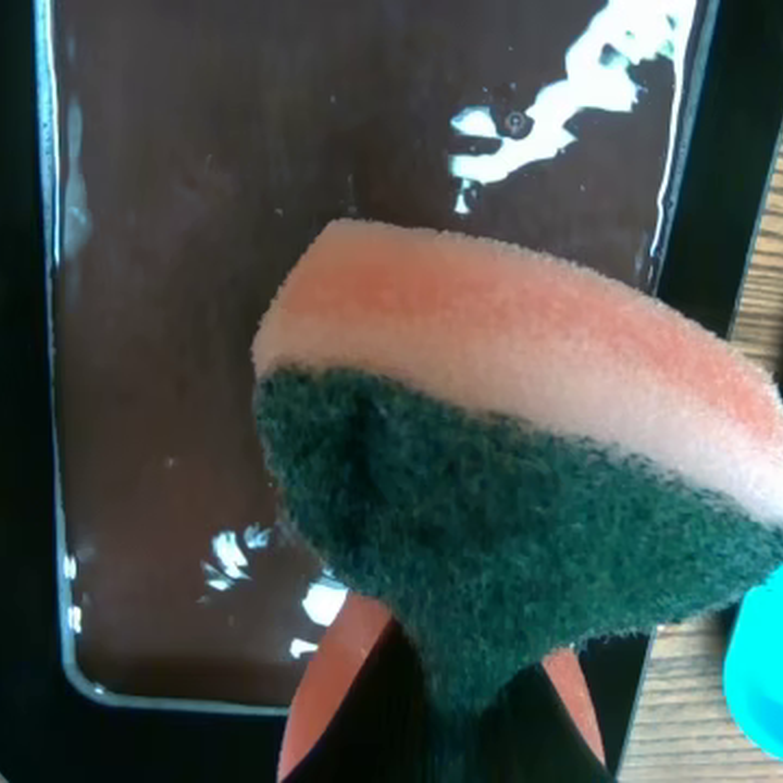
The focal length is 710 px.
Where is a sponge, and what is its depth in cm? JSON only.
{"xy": [531, 457], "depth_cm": 5.9}
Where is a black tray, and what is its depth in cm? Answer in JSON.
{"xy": [59, 738], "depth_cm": 22.2}
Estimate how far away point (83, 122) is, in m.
0.184
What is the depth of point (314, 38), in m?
0.181
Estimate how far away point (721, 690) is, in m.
0.260
